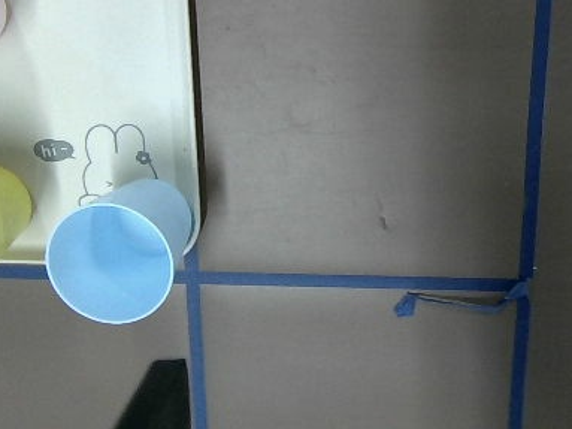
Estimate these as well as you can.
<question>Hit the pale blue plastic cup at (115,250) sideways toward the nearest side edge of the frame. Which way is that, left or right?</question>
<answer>Left</answer>
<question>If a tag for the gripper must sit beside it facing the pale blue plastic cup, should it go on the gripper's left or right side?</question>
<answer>Left</answer>
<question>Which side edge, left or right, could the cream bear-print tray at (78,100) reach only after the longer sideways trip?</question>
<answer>Right</answer>
